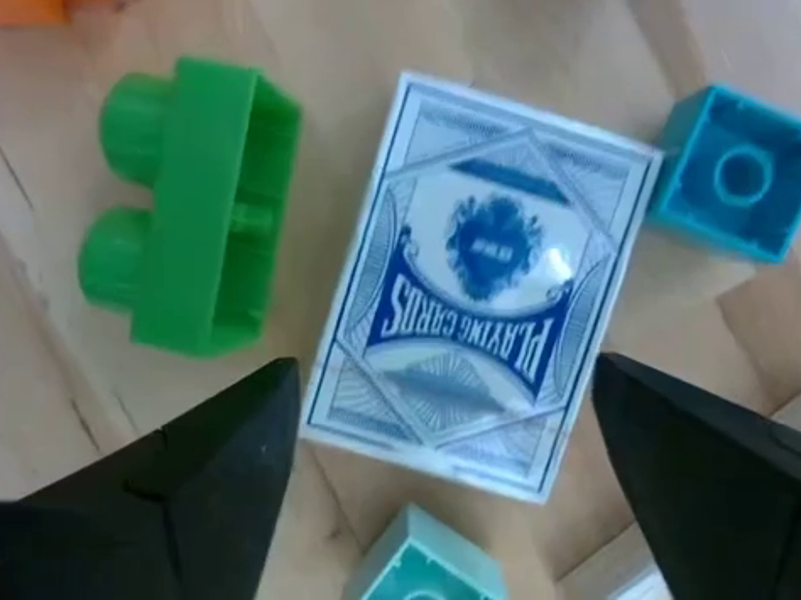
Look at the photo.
Query: gripper cam: up or down to line up with the green block at (191,205)?
Result: up
Query: sideways and vertical correction to aim the gripper at the small teal block at (746,174) (inches)? Round it. Write numbers in words.
Result: three inches to the right and one inch up
Query: Does the end effector need a leftward or rightward shift to align with the green block at (191,205)?
Result: left
